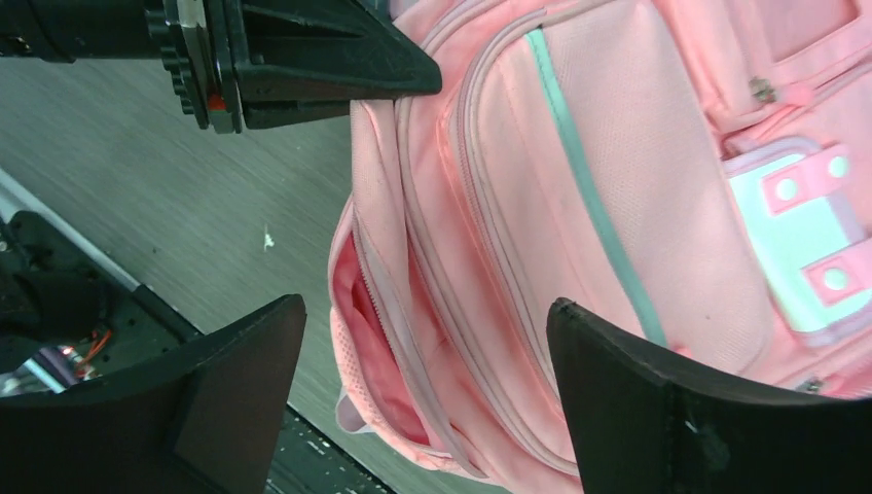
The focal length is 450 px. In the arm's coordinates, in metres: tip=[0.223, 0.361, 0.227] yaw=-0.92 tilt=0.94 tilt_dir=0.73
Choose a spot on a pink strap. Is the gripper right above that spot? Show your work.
Pink strap: pixel (812, 177)
Where the gripper would land: (434, 301)
Offset right in the image ~ 0.212 m
Offset up in the image ~ 0.069 m
Image right, in the arm's axes = (cos(yaw), sin(yaw)) = (cos(-0.92), sin(-0.92)) = (0.606, -0.796)
Image up, in the arm's axes = (-sin(yaw), cos(yaw)) = (0.796, 0.606)
Move = offset right * image right + offset up * image up = 0.212 * (0.606, -0.796) + 0.069 * (0.796, 0.606) = (0.183, -0.127) m
New position = tip + move = (0.223, 0.361) + (0.183, -0.127) = (0.406, 0.234) m
Distance to move = sqrt(0.183**2 + (-0.127)**2) = 0.223 m
Lined up (within 0.02 m)? 0.223 >= 0.02, so no
